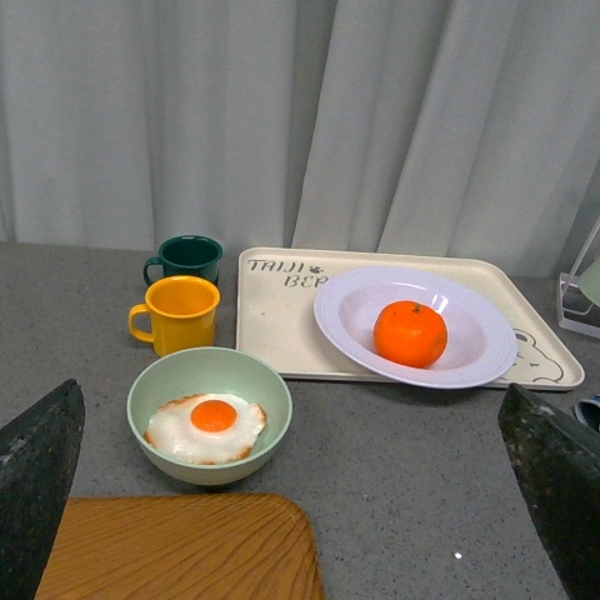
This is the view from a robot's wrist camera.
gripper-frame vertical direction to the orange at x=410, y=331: down
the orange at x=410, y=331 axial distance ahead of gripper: 35.0 centimetres
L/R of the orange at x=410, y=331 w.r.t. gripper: right
